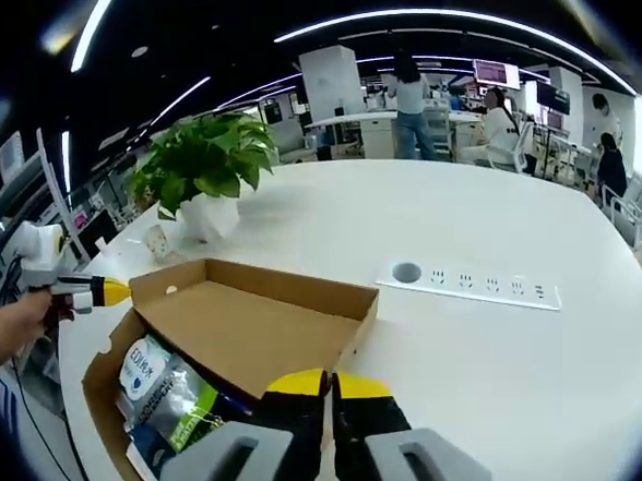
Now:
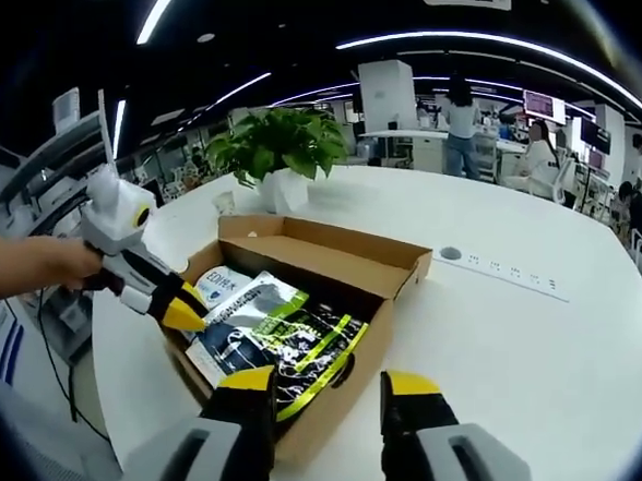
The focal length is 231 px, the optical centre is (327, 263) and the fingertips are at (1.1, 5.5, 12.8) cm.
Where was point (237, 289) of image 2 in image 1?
[154, 377]
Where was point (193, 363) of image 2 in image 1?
[135, 468]
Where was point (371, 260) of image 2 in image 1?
[311, 309]
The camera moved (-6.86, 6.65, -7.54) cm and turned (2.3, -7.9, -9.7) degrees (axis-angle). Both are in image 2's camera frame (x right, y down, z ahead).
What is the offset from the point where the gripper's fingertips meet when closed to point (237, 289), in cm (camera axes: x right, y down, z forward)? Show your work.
Same point in image 1: (154, 377)
Lens distortion: too large to triangulate
Depth by eye ≈ 27.0 cm
Right of the camera ≈ -11.2 cm
Down from the camera ≈ 3.3 cm
From the fingertips = (right, down, depth) - fingertips = (-11.2, 3.3, 27.0) - (1.1, 5.5, 12.8) = (-12.3, -2.2, 14.2) cm
Is that point where the fingertips would close? no
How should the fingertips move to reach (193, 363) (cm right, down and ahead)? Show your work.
Same point in image 1: (135, 468)
Lens distortion: too large to triangulate
Depth by eye ≈ 18.1 cm
Right of the camera ≈ -13.0 cm
Down from the camera ≈ 9.8 cm
From the fingertips = (right, down, depth) - fingertips = (-13.0, 9.8, 18.1) - (1.1, 5.5, 12.8) = (-14.1, 4.3, 5.3) cm
Is that point where the fingertips would close? no
